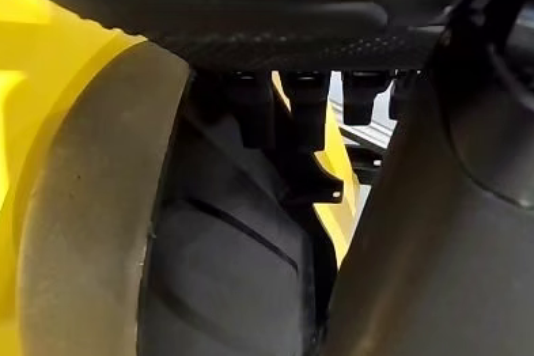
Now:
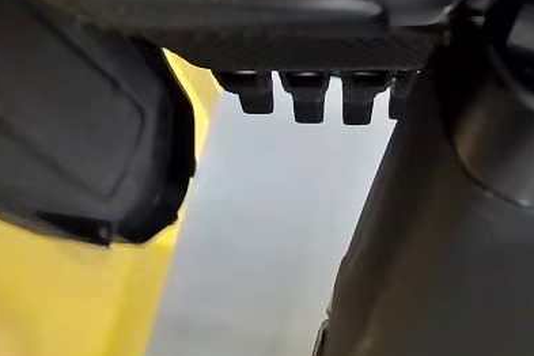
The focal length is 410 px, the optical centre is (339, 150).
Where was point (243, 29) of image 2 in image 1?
on the gripper
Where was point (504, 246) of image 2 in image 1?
on the gripper
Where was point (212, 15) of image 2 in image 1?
on the gripper
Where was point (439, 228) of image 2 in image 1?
on the gripper
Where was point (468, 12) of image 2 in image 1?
on the gripper
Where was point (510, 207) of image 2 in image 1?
on the gripper
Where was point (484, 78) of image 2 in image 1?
on the gripper
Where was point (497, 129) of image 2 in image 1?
on the gripper
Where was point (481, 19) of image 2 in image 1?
on the gripper
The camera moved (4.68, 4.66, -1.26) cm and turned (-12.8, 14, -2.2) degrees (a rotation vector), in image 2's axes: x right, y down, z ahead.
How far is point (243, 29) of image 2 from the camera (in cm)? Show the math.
Same point in image 1: it moves with the camera, so can't triangulate
Depth ≈ 6.5 cm
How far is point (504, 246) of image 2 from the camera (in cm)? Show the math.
Same point in image 1: it moves with the camera, so can't triangulate
Depth ≈ 5.9 cm
